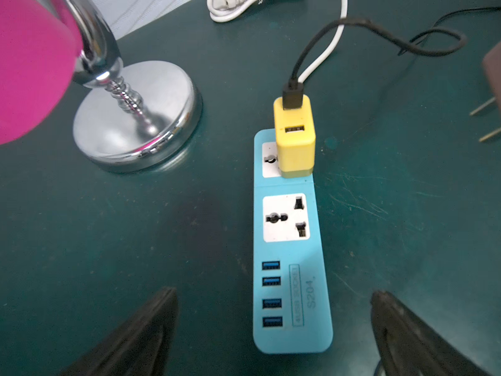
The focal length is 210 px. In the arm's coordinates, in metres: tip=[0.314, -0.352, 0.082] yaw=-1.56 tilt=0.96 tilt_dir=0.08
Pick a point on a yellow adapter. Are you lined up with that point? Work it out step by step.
Yellow adapter: pixel (294, 137)
Going straight down, the gripper lands at: (281, 303)
Gap right in the picture ≈ 0.013 m
Gap up in the picture ≈ 0.087 m
Picture right, in the arm's axes = (cos(yaw), sin(yaw)) = (cos(-1.56), sin(-1.56)) = (0.011, -1.000)
Picture up, in the arm's axes = (-sin(yaw), cos(yaw)) = (1.000, 0.011)
Move = gap right × picture right + gap up × picture up = 0.013 × (0.011, -1.000) + 0.087 × (1.000, 0.011) = (0.087, -0.012) m
Goal = tip + move = (0.314, -0.352) + (0.087, -0.012) = (0.401, -0.364) m
Distance to move = √(0.087² + (-0.012)²) = 0.088 m
Lined up (within 0.02 m)? 0.088 ≥ 0.02, so no
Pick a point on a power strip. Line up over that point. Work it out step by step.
Power strip: pixel (289, 261)
Going straight down, the gripper lands at: (281, 303)
Gap right in the picture ≈ 0.005 m
Gap up in the picture ≈ 0.024 m
Picture right, in the arm's axes = (cos(yaw), sin(yaw)) = (cos(-1.56), sin(-1.56)) = (0.011, -1.000)
Picture up, in the arm's axes = (-sin(yaw), cos(yaw)) = (1.000, 0.011)
Move = gap right × picture right + gap up × picture up = 0.005 × (0.011, -1.000) + 0.024 × (1.000, 0.011) = (0.024, -0.005) m
Goal = tip + move = (0.314, -0.352) + (0.024, -0.005) = (0.338, -0.357) m
Distance to move = √(0.024² + (-0.005)²) = 0.025 m
Already lined up (within 0.02 m)? 0.025 ≥ 0.02, so no
